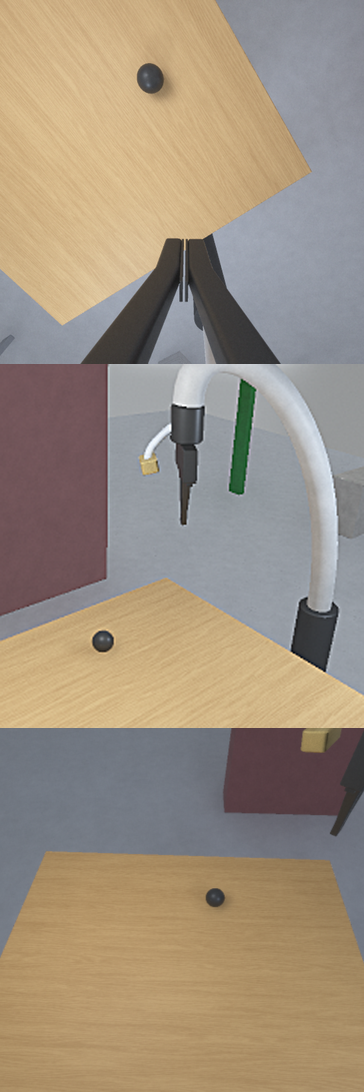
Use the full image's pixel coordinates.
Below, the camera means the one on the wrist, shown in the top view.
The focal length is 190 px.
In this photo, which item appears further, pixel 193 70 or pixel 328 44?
pixel 328 44

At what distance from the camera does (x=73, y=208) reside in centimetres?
38.0

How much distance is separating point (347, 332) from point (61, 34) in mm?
2318

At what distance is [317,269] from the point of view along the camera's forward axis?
1310 mm

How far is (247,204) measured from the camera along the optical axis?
371 mm

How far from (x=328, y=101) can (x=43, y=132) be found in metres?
1.320

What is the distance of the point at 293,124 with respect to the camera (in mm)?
1075

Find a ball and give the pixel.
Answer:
[150, 78]

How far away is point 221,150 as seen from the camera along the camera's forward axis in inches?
13.58

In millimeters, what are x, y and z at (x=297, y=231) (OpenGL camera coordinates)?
(763, -329, -1241)

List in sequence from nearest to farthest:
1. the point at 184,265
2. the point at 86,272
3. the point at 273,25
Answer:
the point at 86,272, the point at 273,25, the point at 184,265

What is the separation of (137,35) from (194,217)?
33.3cm

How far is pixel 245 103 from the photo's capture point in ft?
1.064

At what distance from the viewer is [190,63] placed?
311 millimetres

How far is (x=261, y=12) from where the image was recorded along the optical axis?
94.5cm

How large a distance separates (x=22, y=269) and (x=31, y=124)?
323 millimetres

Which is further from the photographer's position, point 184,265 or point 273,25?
point 184,265

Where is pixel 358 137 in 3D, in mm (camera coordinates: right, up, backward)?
(1017, 257, -1085)
